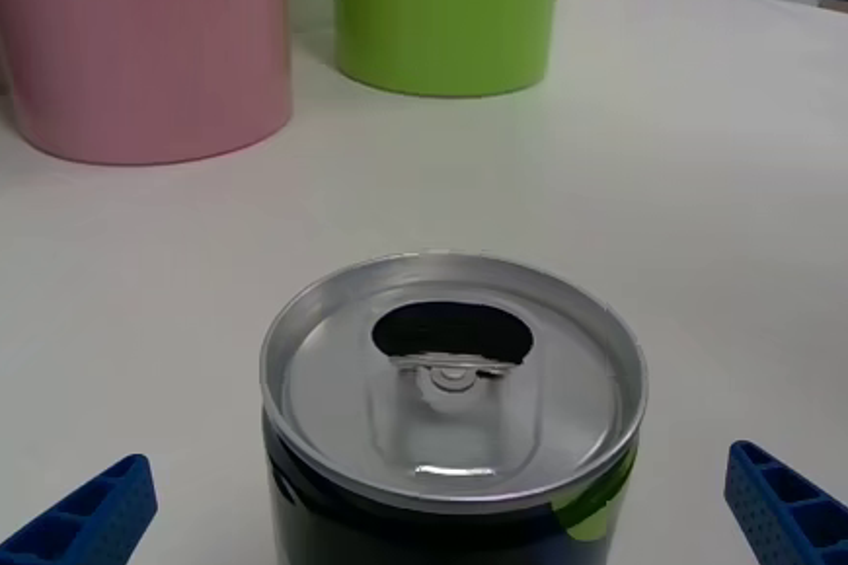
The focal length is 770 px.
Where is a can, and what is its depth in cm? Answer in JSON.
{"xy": [453, 544], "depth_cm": 8.8}
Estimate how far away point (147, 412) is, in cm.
23.9
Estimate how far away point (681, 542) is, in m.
0.20
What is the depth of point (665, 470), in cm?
22.7
